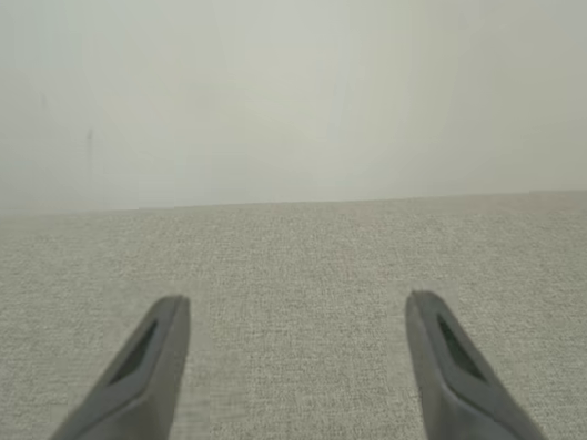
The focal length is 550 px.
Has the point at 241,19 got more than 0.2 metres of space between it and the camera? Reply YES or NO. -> YES
